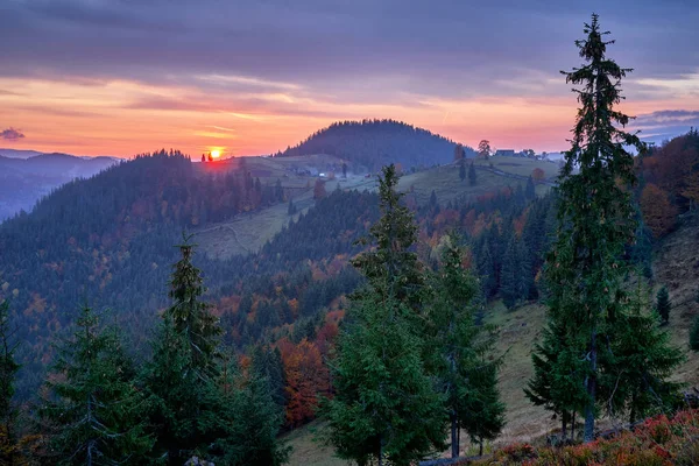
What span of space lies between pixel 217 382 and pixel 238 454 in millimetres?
4759

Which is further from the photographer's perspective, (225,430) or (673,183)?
(673,183)

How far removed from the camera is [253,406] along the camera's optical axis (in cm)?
1998

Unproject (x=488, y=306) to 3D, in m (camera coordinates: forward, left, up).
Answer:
(75.62, -24.79, -13.17)

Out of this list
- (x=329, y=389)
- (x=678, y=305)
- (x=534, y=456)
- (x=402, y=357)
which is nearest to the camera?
(x=534, y=456)

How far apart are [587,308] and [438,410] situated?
706 centimetres

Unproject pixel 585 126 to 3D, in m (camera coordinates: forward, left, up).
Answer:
(16.02, -8.90, 4.02)

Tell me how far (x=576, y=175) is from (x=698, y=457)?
10.8 m

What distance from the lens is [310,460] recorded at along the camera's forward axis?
41.8m

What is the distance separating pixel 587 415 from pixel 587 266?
616cm

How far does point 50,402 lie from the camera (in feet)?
54.7

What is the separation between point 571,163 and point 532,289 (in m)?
59.5

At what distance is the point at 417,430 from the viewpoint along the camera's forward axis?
15.5 m

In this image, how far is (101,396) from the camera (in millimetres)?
16812

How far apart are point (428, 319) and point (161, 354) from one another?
12.8 m

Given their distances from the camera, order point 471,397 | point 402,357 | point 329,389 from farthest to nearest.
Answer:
point 329,389 > point 471,397 > point 402,357

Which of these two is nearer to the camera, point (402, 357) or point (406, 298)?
point (402, 357)

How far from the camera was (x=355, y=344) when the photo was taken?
16250 mm

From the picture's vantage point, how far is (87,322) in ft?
53.1

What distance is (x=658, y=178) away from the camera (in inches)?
3000

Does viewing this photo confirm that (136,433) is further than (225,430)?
No

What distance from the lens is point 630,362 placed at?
17.3 m

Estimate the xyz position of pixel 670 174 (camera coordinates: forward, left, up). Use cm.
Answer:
(7462, -5639, 1034)
